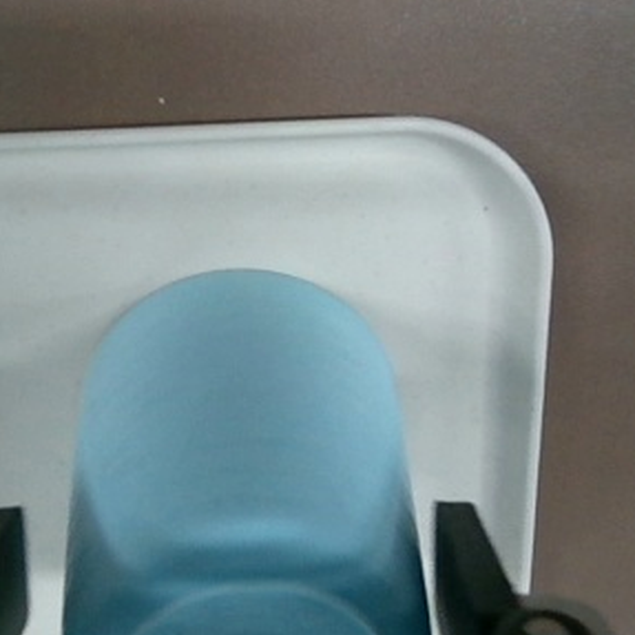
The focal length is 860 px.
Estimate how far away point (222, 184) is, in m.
0.188
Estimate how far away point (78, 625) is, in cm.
12.7
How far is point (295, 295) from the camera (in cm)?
19.0
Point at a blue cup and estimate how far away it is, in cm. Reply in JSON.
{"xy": [237, 492], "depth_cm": 13.2}
